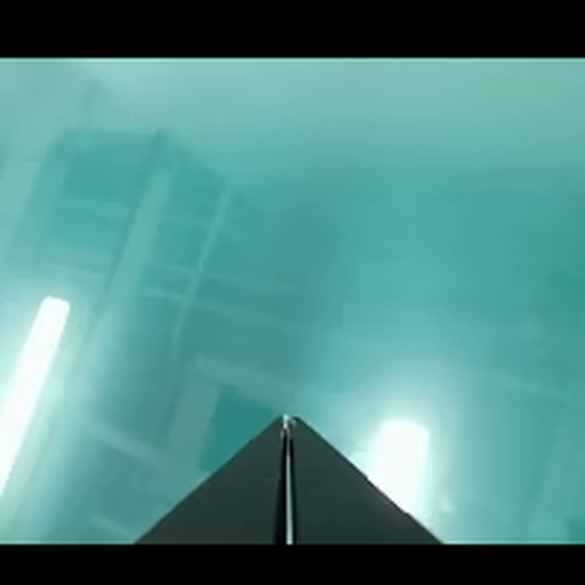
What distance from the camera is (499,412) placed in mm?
417

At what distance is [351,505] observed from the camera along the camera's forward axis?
0.114m

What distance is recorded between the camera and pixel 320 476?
0.127m

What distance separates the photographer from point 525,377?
0.420 meters

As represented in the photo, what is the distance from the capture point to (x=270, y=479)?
12.8cm

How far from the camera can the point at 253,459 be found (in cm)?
13.6
